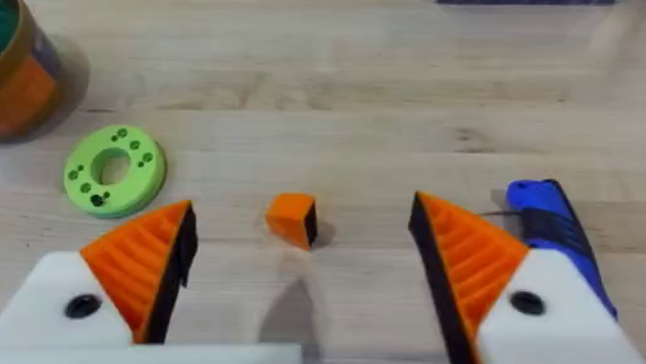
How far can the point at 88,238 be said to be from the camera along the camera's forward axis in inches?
16.26

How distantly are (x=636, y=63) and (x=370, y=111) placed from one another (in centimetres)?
26.8

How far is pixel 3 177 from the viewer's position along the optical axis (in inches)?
17.13

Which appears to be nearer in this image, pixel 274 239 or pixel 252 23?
pixel 274 239

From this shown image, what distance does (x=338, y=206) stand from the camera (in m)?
0.422

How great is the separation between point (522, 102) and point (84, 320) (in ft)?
1.456

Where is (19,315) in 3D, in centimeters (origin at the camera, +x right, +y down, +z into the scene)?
(-7.5, 3.3, 11.1)

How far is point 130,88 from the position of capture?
471mm

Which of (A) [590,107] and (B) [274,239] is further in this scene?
(A) [590,107]

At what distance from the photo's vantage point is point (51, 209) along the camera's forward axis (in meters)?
0.423

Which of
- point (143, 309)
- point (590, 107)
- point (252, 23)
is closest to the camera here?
point (143, 309)

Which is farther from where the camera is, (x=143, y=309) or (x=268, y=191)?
(x=268, y=191)

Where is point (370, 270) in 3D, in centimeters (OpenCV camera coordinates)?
(4.0, 7.5, 40.2)

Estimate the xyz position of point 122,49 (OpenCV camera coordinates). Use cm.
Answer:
(-21.8, -14.5, 48.9)

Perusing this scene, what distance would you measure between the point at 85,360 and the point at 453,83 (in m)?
0.435

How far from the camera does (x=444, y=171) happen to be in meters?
0.434

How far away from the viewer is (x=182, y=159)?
0.440 m

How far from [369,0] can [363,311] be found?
32.9 cm

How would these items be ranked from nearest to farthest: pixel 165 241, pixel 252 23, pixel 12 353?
pixel 12 353 < pixel 165 241 < pixel 252 23

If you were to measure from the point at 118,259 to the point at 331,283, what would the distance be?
0.275 metres

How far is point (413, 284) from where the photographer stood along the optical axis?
1.303ft

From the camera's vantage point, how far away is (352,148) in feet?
1.455

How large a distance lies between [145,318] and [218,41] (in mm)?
424
